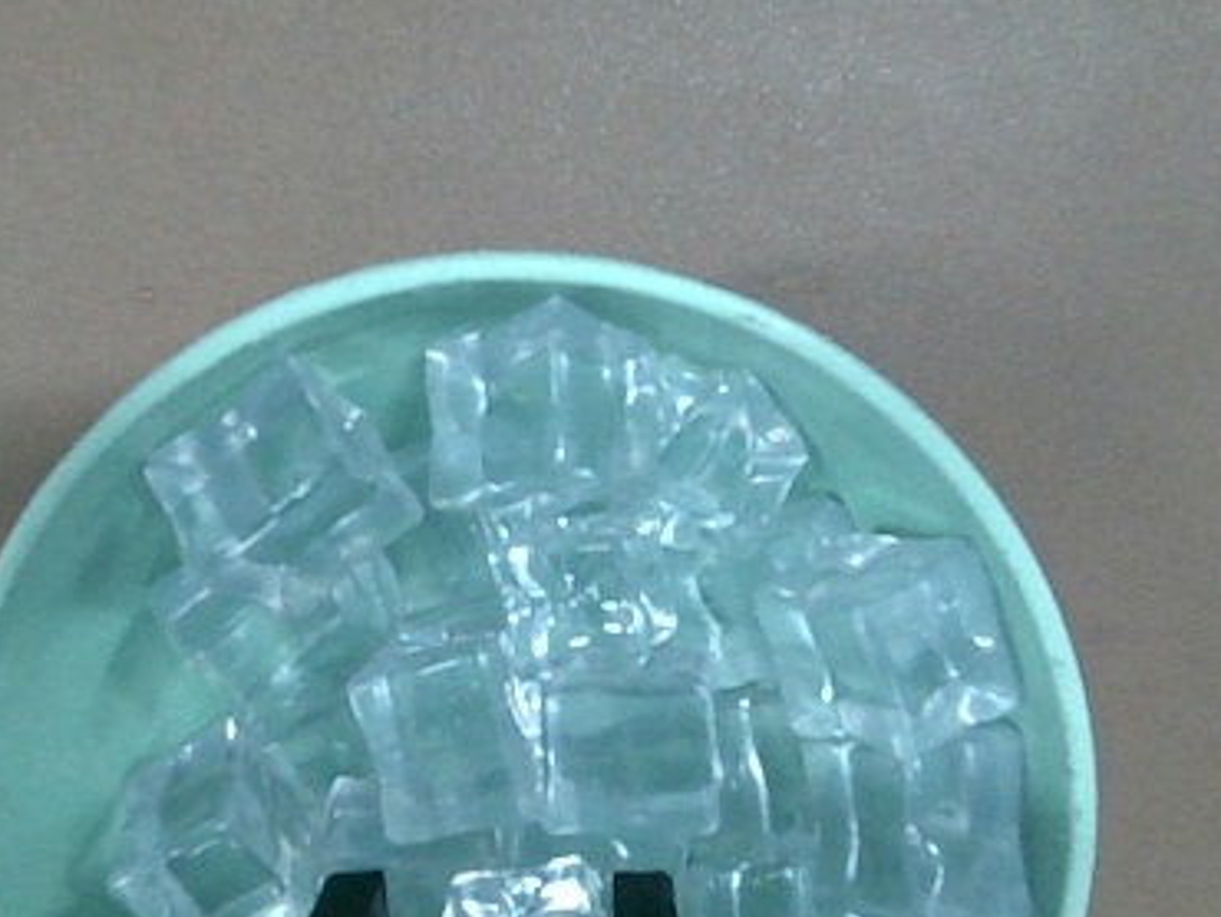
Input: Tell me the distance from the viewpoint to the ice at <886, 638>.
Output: 15.4 cm
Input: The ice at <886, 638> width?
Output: 2.7 cm
